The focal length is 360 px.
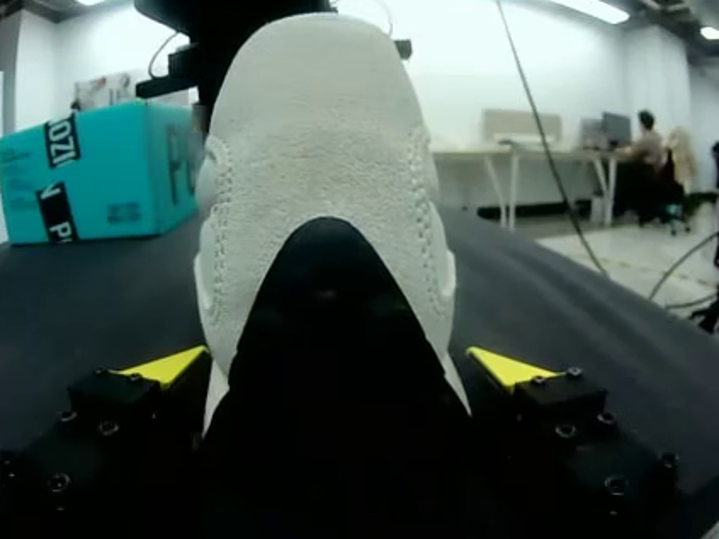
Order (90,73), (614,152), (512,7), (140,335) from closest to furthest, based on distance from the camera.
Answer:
(140,335)
(90,73)
(512,7)
(614,152)

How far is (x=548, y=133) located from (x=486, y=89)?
85.9cm

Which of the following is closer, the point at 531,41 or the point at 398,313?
the point at 398,313

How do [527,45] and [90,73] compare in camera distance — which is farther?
[527,45]

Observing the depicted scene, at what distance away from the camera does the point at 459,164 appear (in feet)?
10.324

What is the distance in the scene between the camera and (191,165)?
0.458m

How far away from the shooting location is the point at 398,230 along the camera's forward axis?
9.0 cm

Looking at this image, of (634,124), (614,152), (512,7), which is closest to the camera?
(512,7)

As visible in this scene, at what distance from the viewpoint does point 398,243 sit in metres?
0.090

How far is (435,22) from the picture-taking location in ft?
8.943

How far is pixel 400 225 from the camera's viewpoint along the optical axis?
0.090m

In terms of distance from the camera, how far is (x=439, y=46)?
2.807 m

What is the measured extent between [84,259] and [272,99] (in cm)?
32.7

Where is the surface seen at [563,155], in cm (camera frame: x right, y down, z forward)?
(200.6, -103.6, 296.4)

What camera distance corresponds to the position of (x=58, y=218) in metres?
0.334

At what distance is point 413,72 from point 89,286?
10.664ft

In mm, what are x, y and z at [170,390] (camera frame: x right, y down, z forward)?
(-47, 32, 80)

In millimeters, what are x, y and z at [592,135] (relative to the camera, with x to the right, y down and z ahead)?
(2720, -1434, 3293)

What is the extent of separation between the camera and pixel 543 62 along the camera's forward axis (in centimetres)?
297.8

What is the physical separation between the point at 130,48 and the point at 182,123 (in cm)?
322.3

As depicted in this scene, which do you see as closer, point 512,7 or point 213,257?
point 213,257

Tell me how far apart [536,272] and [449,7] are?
3568mm

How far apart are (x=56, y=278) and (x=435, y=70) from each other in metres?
3.352
